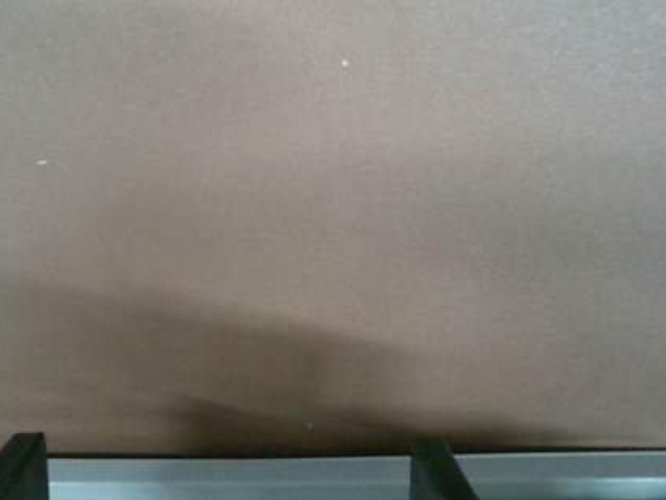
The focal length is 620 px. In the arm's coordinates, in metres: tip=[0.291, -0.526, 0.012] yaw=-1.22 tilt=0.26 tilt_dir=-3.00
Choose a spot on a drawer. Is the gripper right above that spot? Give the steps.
Drawer: pixel (582, 480)
Spot straight below the gripper: (237, 417)
Offset right in the picture ≈ 0.098 m
Offset up in the picture ≈ -0.009 m
Picture right, in the arm's axes = (cos(yaw), sin(yaw)) = (cos(-1.22), sin(-1.22)) = (0.344, -0.939)
Picture up, in the arm's axes = (-sin(yaw), cos(yaw)) = (0.939, 0.344)
Move = offset right × picture right + offset up × picture up = 0.098 × (0.344, -0.939) + (-0.009) × (0.939, 0.344) = (0.025, -0.095) m
Target = tip + move = (0.291, -0.526) + (0.025, -0.095) = (0.316, -0.621) m
Distance to move = √(0.025² + (-0.095)²) = 0.098 m
Lined up (within 0.02 m)? 0.098 ≥ 0.02, so no
